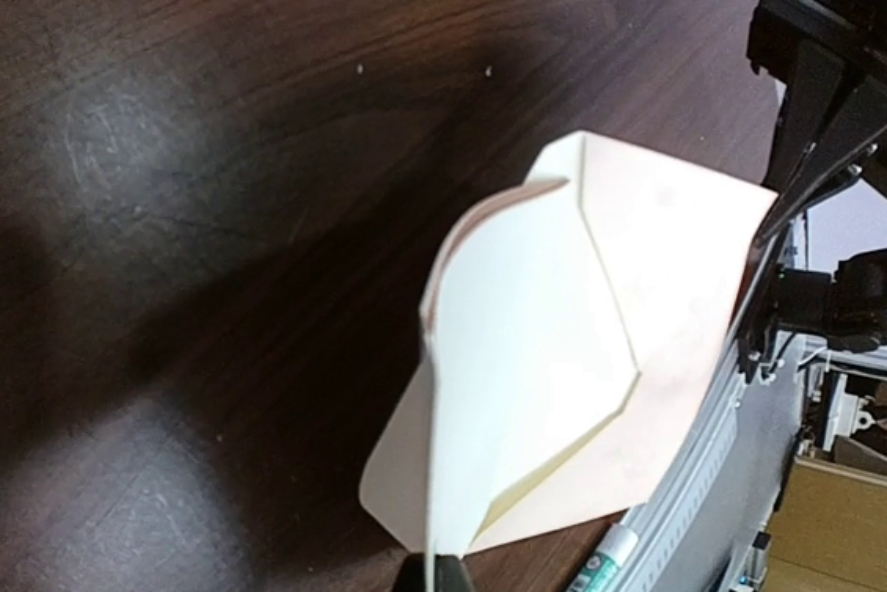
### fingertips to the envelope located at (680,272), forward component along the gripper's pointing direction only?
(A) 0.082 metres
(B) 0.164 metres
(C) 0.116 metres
(A) 0.082 metres

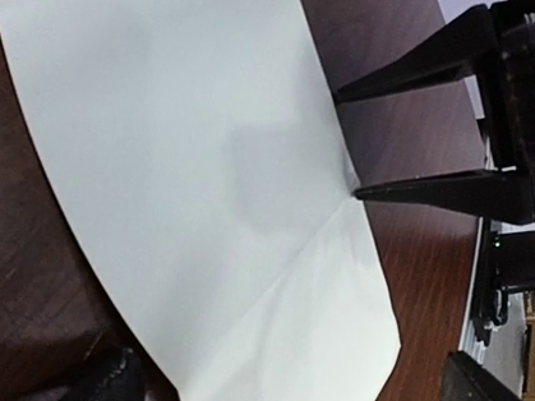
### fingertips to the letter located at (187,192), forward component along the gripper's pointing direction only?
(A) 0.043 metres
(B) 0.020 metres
(A) 0.043 metres

